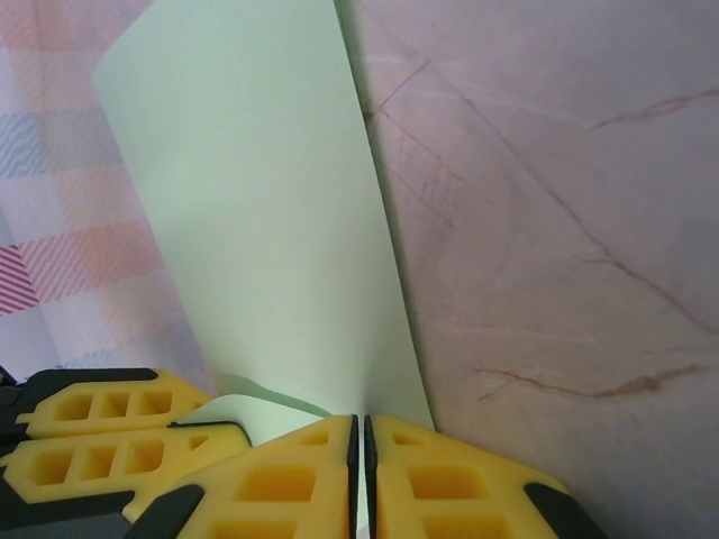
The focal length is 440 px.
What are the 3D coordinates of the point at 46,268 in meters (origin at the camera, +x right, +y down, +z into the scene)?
(-0.287, -0.002, 0.407)

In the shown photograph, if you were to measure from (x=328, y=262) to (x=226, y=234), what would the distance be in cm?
4.2

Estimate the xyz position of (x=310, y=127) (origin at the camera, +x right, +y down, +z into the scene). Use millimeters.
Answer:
(-8, -27, 83)

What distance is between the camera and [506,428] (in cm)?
6.9

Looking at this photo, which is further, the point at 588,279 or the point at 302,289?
the point at 302,289

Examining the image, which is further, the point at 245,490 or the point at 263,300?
the point at 263,300

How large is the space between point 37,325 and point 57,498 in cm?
58.4

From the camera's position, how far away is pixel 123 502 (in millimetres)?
115

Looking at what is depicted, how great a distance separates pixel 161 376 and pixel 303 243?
9.3cm

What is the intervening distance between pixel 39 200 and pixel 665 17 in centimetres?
38.5

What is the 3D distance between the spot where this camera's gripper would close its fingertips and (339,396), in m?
0.011

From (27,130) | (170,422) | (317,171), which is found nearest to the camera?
(317,171)

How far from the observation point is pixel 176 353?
185 mm

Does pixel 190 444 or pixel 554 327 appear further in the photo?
pixel 190 444

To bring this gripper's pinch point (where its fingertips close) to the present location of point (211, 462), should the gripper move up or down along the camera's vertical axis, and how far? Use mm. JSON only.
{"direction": "down", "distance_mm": 22}

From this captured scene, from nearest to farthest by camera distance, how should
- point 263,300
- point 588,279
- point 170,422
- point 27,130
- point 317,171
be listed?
1. point 588,279
2. point 317,171
3. point 263,300
4. point 170,422
5. point 27,130

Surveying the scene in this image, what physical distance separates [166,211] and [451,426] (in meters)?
0.112

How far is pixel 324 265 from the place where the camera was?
92mm

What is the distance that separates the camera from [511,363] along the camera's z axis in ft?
0.213

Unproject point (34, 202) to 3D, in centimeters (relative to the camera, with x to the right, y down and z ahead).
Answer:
(-25.5, -5.5, 34.8)

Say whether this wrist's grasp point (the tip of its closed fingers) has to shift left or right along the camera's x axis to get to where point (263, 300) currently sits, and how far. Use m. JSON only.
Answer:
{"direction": "left", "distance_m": 0.025}

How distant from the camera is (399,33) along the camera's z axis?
2.45 inches

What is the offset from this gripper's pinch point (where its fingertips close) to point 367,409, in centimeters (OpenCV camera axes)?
(0.1, -0.5, 0.2)

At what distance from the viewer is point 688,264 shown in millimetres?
46

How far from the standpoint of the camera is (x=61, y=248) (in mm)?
318

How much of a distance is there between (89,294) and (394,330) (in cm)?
27.9

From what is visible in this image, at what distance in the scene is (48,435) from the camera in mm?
129
